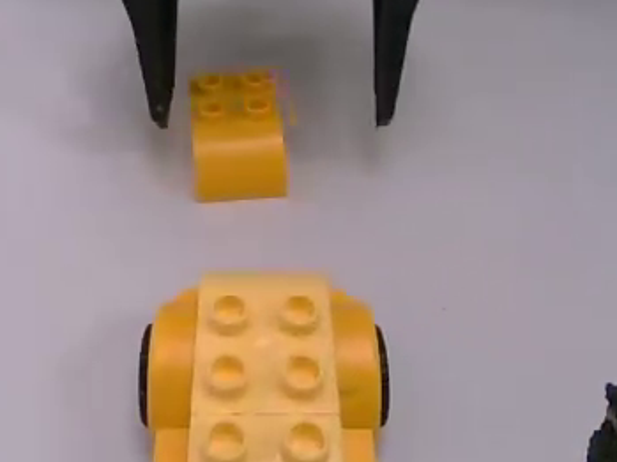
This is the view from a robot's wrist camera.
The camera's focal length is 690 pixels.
the small block at (239, 165) approach-axis distance ahead of gripper:
148 mm.
the small block at (239, 165) lateral position vs fingertips:
Left by 4 mm.
